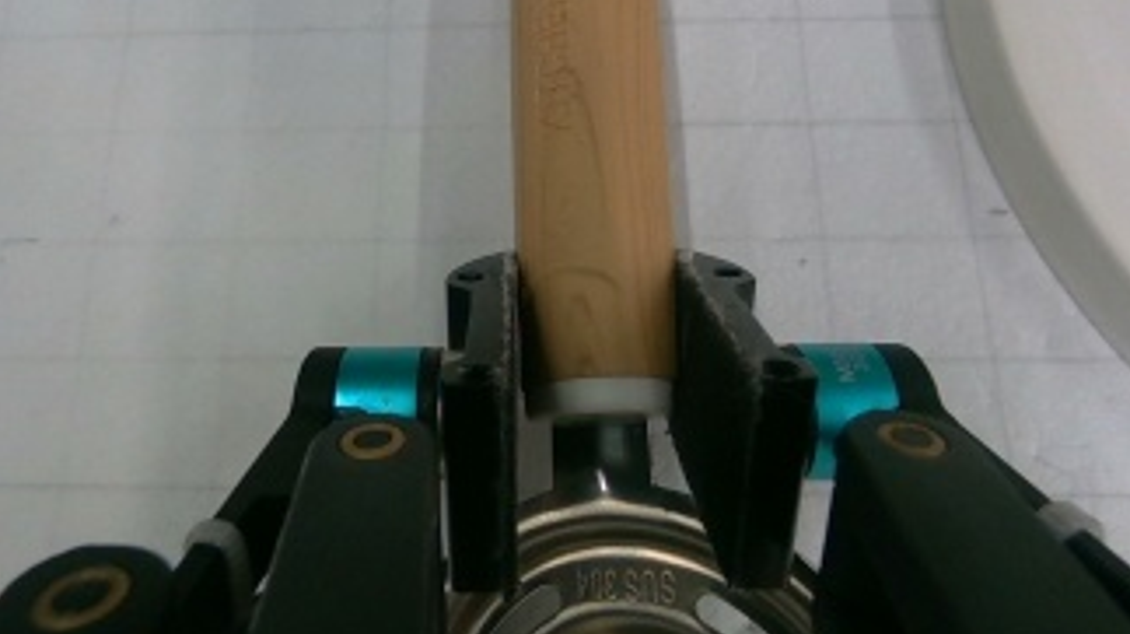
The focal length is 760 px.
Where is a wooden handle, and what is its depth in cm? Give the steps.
Position in the image: (589, 57)
Edge pixels: (514, 130), (661, 124)
Size in pixels = √((661 − 514)² + (130 − 124)²) = 147 px
Actual size ≈ 1.9 cm
Distance from the camera = focal length × actual size ÷ size in pixels = 760 × 1.9 ÷ 147 = 9.8 cm
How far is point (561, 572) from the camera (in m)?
0.084
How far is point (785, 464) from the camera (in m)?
0.069
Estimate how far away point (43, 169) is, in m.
0.131
